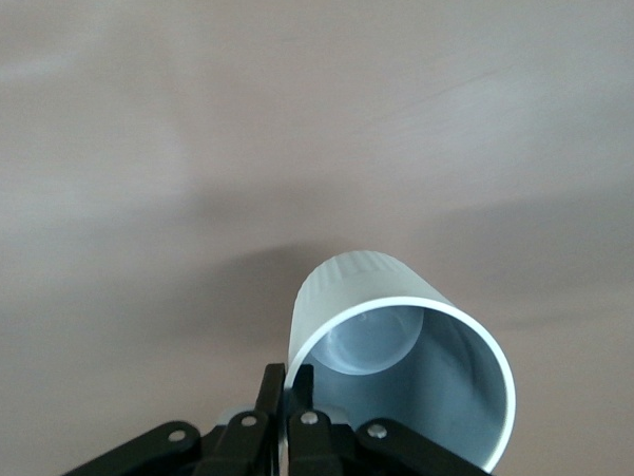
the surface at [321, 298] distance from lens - 0.17 meters.
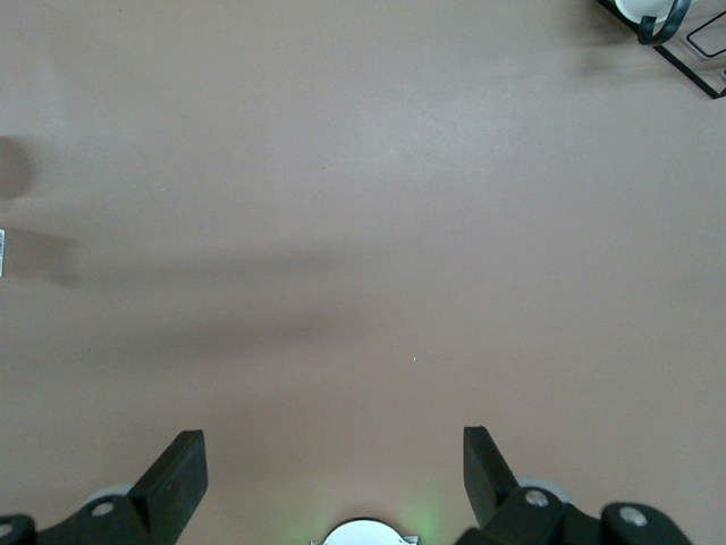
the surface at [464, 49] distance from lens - 0.58 meters.
